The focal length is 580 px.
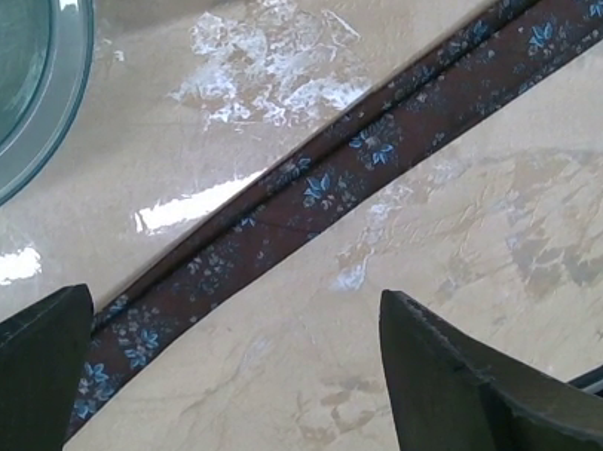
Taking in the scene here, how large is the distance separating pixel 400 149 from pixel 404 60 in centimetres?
4.8

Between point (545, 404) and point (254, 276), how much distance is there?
23.5cm

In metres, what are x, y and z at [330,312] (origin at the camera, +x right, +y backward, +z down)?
(0.016, -0.340, 0.050)

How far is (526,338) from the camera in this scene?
0.400 meters

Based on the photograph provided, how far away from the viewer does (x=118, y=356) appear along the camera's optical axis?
292mm

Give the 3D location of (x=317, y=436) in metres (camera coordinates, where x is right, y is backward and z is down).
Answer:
(0.009, -0.362, 0.130)

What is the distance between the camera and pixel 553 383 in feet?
0.299

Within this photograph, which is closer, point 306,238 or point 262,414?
point 306,238

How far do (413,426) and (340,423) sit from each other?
0.261 m

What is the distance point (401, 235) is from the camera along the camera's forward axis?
34.2 cm

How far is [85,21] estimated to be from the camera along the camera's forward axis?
183mm

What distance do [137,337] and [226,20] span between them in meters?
0.164

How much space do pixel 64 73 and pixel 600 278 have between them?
1.211ft

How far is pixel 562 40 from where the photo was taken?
1.070 feet

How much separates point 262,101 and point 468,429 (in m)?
0.226

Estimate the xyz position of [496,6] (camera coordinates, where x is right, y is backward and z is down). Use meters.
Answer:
(0.106, -0.316, -0.119)

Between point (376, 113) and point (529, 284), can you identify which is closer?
point (376, 113)

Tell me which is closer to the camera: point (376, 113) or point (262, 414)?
point (376, 113)

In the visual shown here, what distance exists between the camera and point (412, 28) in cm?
30.8

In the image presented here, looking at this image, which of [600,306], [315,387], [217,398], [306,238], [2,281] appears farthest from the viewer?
[600,306]

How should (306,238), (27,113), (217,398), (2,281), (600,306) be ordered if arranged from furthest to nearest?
(600,306)
(217,398)
(306,238)
(2,281)
(27,113)

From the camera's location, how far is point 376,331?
1.165ft

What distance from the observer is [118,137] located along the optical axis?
271 millimetres
